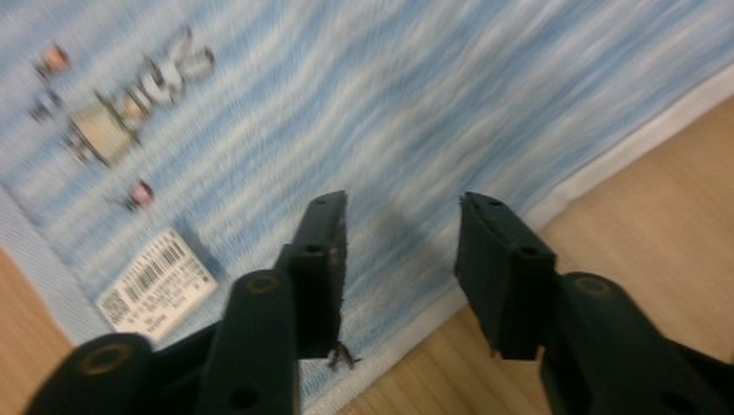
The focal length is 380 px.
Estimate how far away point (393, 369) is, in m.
0.124
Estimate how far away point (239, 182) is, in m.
0.132
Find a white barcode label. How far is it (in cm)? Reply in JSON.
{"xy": [156, 280], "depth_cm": 13.0}
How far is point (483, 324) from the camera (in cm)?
8.2
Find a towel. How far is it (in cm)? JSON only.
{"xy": [390, 104], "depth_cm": 13.1}
